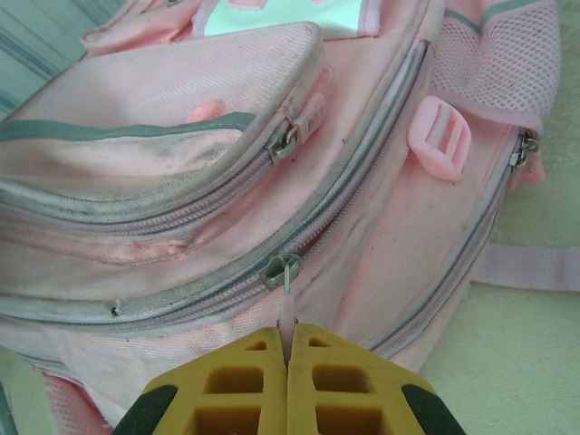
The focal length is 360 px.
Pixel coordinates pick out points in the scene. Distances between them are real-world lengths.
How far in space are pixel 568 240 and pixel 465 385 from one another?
0.105 meters

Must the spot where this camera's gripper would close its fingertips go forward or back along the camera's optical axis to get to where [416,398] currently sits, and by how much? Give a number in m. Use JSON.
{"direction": "back", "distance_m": 0.034}

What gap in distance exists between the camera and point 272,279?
0.401 feet

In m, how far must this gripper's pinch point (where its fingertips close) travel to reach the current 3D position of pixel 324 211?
0.055

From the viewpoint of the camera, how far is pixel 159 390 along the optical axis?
0.062 meters

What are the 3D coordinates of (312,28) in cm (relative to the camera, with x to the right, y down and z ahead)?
(1.2, -8.9, 16.9)

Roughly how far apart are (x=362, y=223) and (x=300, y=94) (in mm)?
60

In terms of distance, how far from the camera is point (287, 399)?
60mm

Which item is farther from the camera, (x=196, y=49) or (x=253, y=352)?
(x=196, y=49)

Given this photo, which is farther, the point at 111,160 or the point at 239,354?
the point at 111,160

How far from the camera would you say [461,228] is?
0.599 ft

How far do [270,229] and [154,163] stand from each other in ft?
0.182

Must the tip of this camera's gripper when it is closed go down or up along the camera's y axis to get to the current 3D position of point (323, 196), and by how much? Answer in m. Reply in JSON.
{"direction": "up", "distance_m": 0.041}

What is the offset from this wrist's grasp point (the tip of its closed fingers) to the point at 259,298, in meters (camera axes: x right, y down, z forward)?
(-0.011, -0.004, 0.034)

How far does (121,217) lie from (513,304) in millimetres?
217

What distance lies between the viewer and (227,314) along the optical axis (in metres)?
0.129

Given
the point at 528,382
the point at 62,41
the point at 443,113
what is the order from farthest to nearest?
the point at 62,41 > the point at 528,382 > the point at 443,113

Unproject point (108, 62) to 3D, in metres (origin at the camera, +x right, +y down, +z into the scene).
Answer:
(-0.113, -0.095, 0.222)

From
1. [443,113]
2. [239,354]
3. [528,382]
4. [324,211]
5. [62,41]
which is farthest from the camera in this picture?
[62,41]

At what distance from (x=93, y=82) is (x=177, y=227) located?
0.457ft

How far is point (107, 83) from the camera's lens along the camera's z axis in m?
0.210

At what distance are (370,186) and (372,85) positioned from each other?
0.156 feet

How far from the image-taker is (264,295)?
0.128m

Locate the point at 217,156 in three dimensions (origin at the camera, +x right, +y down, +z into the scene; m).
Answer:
(-0.026, -0.022, 0.132)

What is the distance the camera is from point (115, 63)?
21.8 cm

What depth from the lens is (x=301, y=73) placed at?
153 millimetres

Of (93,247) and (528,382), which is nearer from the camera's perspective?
(93,247)
